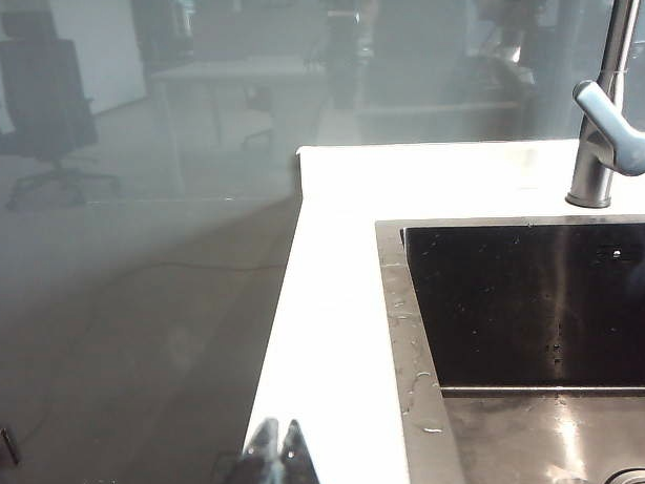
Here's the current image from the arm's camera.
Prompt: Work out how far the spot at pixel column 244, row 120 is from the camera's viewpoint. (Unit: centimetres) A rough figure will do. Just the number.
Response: 61

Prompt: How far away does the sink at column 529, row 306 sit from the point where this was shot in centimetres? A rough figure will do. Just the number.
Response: 52

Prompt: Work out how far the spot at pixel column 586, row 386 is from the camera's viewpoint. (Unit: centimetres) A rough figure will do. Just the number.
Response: 55

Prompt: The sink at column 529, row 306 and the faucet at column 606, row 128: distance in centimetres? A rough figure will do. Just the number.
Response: 19

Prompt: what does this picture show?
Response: a white counter with a dark metal sink and a faucet, next to a grey glossy surface that reflects an office chair and desks, with the dark tips of a gripper at the bottom edge.

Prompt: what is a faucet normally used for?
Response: it's used to turn water on and off and direct it into the sink.

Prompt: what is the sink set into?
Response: the sink is set into a white countertop.

